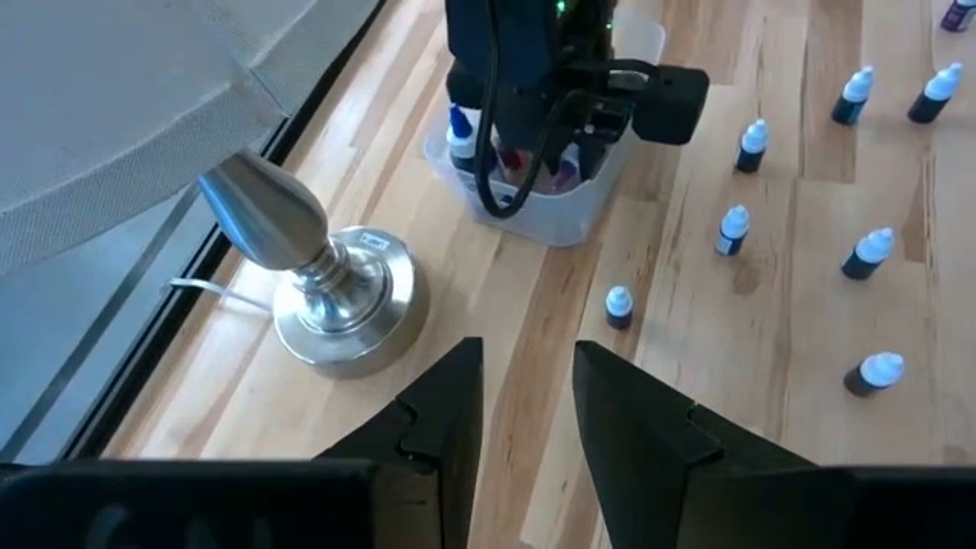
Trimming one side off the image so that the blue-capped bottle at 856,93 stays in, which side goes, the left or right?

left

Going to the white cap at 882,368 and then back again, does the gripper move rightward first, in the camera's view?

yes

